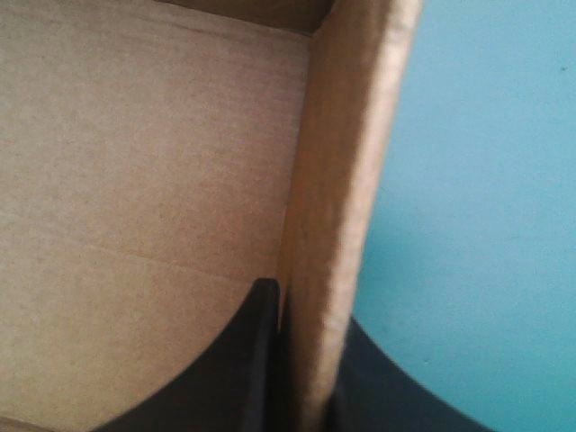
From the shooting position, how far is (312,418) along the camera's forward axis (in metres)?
0.077

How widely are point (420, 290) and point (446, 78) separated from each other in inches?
3.24

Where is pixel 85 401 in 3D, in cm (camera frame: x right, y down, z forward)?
(-8.1, 8.3, 18.1)

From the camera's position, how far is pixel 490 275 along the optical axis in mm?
174

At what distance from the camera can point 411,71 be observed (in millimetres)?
170

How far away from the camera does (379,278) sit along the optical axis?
17.6 centimetres

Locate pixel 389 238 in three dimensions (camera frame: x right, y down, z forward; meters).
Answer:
(0.040, 0.017, 0.175)

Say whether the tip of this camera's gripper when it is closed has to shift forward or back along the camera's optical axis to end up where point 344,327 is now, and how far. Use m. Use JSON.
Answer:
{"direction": "back", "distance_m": 0.048}

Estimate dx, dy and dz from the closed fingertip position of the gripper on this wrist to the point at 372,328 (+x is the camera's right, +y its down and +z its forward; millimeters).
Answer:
(32, 21, 55)

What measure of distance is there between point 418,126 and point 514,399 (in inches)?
4.50

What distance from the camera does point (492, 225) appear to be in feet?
0.566

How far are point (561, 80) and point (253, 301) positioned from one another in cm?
14.3

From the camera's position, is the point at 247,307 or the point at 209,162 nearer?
the point at 247,307

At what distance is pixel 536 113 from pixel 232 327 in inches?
5.59

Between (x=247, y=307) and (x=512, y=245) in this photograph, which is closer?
(x=247, y=307)

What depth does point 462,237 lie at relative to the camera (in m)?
0.174

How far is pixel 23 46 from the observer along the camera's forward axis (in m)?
0.162

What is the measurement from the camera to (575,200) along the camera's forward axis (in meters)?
0.170

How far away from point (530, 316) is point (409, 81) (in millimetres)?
103

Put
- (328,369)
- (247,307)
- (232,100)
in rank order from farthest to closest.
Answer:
(232,100), (247,307), (328,369)

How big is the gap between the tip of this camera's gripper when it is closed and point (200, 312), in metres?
0.063

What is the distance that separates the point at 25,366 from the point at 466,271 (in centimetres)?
18.0

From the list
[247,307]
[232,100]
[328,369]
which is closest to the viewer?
[328,369]

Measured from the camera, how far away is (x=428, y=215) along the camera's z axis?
0.174m

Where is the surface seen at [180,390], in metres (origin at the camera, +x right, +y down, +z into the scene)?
(-0.017, 0.030, 0.070)

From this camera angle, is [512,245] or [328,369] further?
[512,245]

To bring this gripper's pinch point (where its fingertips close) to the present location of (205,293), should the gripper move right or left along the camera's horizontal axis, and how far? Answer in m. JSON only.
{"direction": "left", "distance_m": 0.033}
